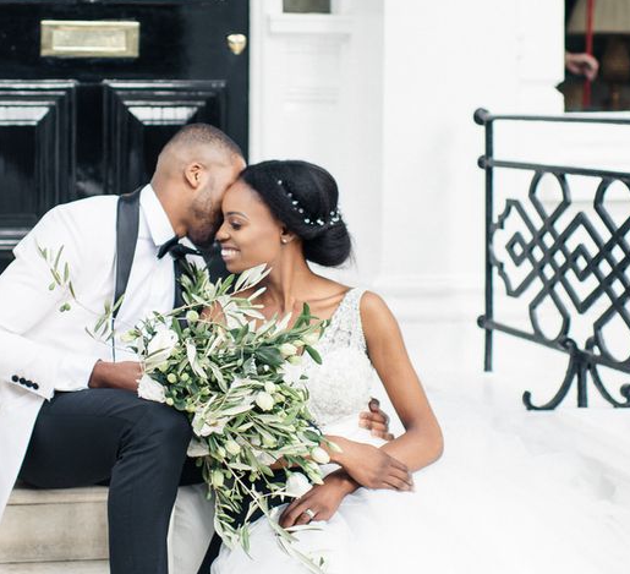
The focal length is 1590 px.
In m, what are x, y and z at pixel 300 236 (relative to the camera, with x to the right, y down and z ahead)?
(-0.04, -0.12, 3.96)

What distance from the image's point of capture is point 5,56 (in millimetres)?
5712

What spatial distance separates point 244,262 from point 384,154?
5.96 ft

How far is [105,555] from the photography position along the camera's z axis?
4184mm

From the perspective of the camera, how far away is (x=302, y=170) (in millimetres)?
3874

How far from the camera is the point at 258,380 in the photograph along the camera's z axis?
3.51m

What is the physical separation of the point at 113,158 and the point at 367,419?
2212 mm

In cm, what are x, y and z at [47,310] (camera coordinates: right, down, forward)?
(-66, 6, 391)

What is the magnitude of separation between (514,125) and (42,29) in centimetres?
174

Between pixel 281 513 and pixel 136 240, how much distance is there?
83 centimetres

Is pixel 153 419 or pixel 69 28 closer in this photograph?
pixel 153 419

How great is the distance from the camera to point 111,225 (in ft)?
13.1

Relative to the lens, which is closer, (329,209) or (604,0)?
(329,209)

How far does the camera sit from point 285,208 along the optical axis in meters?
3.87

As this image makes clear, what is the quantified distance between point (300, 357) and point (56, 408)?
2.06 feet

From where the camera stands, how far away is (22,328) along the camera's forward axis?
389 cm

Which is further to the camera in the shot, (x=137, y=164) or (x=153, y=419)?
(x=137, y=164)

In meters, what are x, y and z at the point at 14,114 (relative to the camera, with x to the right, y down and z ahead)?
(-1.09, -0.62, 5.72)

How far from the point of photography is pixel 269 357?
11.5 feet

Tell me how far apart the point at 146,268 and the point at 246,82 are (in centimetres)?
201

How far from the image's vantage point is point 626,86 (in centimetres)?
621
